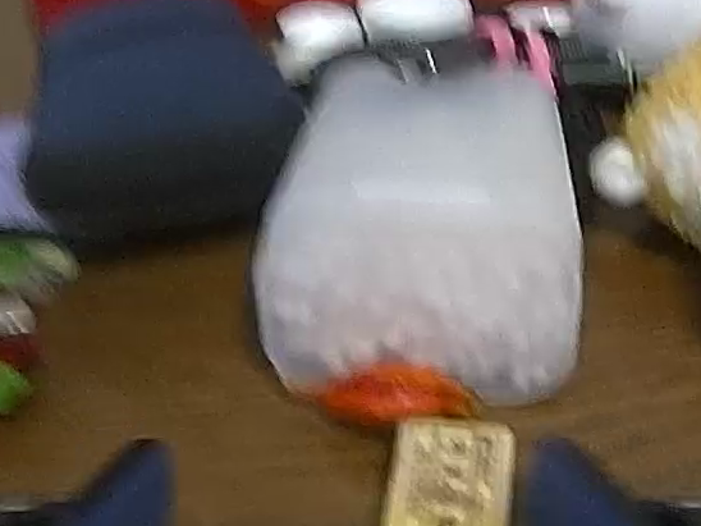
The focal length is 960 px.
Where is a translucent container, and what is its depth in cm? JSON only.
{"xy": [422, 229], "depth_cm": 18.2}
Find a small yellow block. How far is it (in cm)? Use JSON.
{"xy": [450, 466], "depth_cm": 17.0}
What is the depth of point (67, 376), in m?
0.21
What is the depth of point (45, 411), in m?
0.20
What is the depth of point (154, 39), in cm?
27.4
